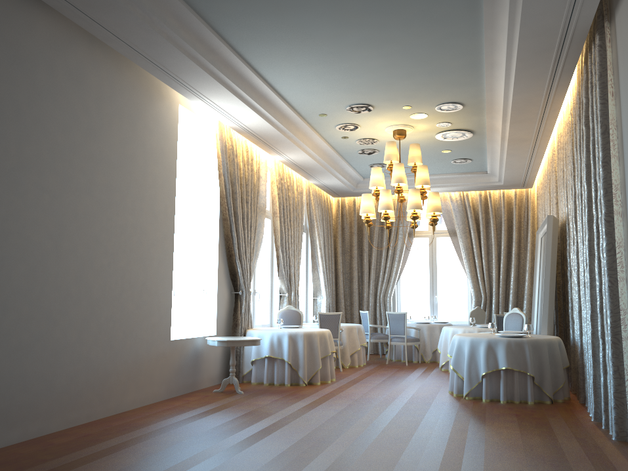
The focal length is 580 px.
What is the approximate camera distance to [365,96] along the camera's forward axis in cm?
862

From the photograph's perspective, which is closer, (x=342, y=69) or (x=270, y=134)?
(x=342, y=69)

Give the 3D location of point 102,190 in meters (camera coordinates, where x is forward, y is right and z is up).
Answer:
(6.50, -2.38, 0.50)

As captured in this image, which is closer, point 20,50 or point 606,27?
point 20,50

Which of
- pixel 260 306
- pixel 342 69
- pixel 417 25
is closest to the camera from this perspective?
pixel 417 25

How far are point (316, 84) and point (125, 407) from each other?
16.0ft

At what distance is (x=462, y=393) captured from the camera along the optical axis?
8.19m

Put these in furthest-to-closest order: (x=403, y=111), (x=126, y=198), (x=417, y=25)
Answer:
(x=403, y=111) > (x=126, y=198) > (x=417, y=25)

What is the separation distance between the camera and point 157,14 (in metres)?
5.84

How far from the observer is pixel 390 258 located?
48.6 ft

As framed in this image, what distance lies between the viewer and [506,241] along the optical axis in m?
14.1

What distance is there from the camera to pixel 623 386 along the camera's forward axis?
560cm

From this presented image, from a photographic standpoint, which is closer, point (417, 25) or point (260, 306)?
point (417, 25)

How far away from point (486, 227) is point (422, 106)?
20.4 feet

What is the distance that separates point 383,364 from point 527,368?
4.96 m

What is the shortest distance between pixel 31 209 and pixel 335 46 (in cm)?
384

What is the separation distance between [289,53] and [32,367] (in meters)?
4.51

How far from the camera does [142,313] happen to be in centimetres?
719

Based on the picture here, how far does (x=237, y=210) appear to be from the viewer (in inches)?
377

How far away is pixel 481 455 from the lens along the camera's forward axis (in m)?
4.98

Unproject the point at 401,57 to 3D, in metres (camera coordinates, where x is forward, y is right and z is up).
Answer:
(7.23, 1.08, 2.21)

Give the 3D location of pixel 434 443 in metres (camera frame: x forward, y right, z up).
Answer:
(5.41, 1.12, -1.92)

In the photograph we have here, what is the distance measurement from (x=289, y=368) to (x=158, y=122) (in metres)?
4.18
